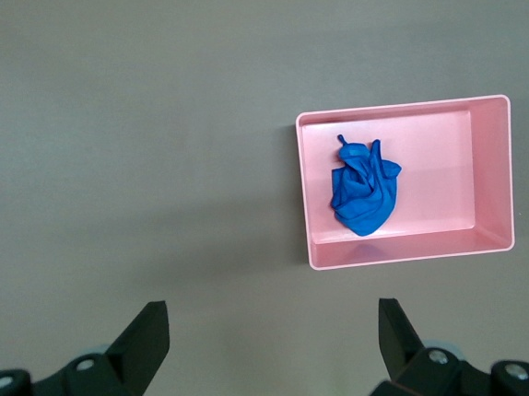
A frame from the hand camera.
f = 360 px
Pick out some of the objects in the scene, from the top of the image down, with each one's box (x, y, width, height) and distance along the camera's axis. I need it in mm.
- pink plastic bin: [297, 95, 217, 175], 640 mm
- blue cloth: [331, 135, 71, 101], 591 mm

